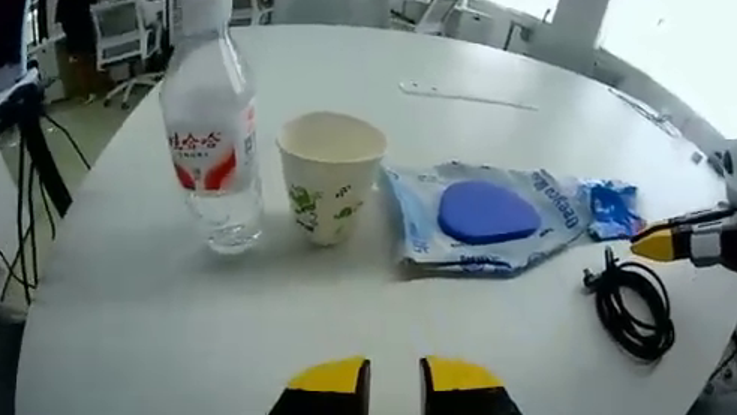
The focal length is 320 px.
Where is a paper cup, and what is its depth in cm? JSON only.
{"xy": [334, 194], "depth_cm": 19.7}
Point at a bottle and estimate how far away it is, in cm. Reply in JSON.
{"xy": [208, 89], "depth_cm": 13.0}
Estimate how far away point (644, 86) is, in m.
1.794
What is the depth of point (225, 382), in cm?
14.6
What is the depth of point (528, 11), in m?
2.869
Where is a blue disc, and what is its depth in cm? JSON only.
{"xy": [481, 211], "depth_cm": 27.9}
